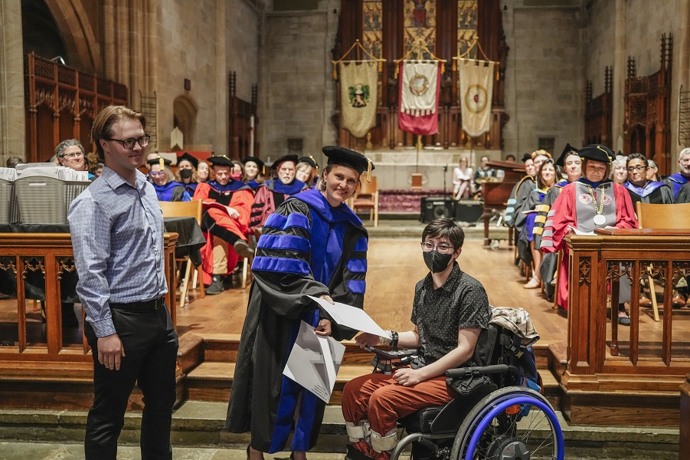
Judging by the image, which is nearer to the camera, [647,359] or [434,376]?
[434,376]

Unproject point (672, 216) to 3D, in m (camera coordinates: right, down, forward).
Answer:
(2.63, -0.11, 5.51)

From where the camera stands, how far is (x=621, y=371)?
3.72 meters

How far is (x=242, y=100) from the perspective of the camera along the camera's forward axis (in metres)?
17.4

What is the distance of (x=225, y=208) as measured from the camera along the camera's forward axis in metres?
6.87

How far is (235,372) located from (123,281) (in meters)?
0.76

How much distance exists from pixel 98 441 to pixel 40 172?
6.67ft

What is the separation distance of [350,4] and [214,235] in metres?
13.5

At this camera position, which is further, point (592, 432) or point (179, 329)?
point (179, 329)

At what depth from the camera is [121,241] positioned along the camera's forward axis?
8.44 ft

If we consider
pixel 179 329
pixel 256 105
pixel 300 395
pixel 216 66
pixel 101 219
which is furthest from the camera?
pixel 256 105

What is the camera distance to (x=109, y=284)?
101 inches

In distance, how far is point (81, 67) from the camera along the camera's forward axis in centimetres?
1177

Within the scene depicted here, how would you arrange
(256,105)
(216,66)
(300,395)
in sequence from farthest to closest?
(256,105), (216,66), (300,395)

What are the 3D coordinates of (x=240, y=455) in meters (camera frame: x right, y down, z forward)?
(-0.56, 1.20, 3.64)

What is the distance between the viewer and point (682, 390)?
2407mm

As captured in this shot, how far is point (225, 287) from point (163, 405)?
4.36 meters

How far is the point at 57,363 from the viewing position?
395 cm

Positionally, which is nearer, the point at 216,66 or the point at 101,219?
the point at 101,219

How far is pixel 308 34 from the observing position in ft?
63.1

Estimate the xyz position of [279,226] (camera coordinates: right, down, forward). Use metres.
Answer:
(-0.28, -0.01, 2.95)

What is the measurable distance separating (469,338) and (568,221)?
3.02 meters

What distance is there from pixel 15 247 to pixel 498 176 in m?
12.8
